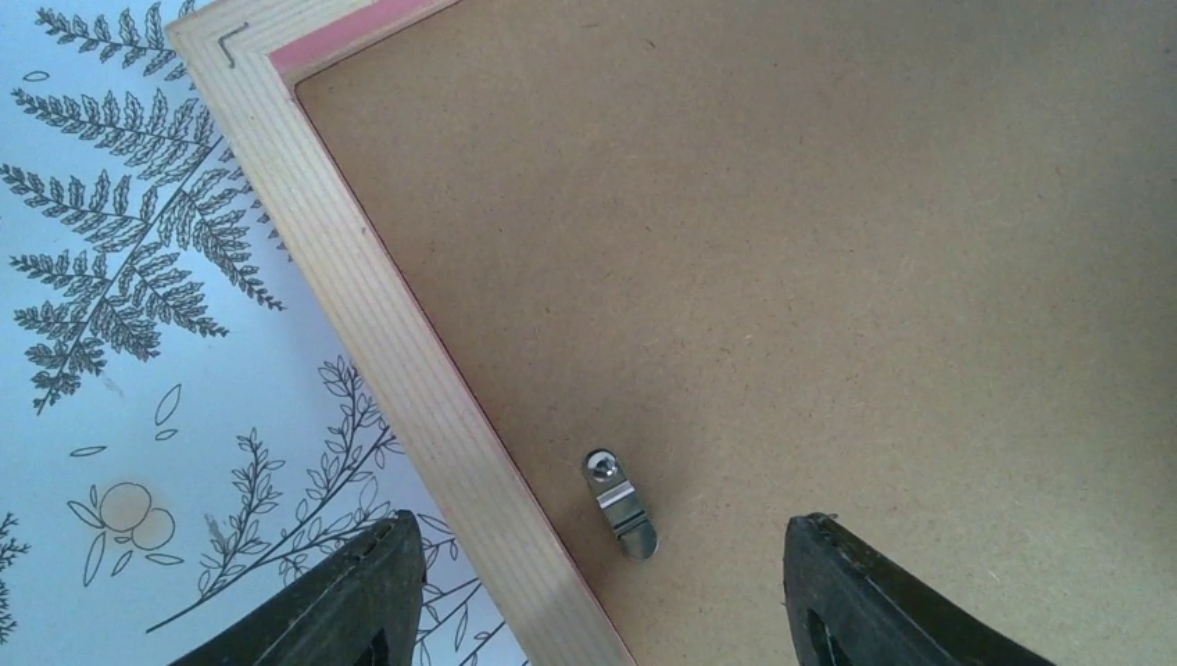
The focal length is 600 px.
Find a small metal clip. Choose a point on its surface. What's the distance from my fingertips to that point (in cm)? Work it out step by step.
Where the fingertips would meet: pixel (602, 548), depth: about 9.5 cm
Small metal clip: pixel (619, 502), depth: about 12.1 cm
Forward = object depth - fingertip depth = 12.1 - 9.5 = 2.6 cm
Right of the fingertips: about 0.4 cm
Down from the fingertips: about 0.0 cm
Total distance = sqrt(forward^2 + right^2 + down^2) = sqrt(2.6^2 + 0.4^2 + 0.0^2) = 2.6 cm
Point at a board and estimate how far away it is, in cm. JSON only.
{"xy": [773, 229], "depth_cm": 13.8}
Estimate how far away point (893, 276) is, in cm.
13.8
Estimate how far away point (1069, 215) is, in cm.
14.4
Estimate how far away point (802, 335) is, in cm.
13.5
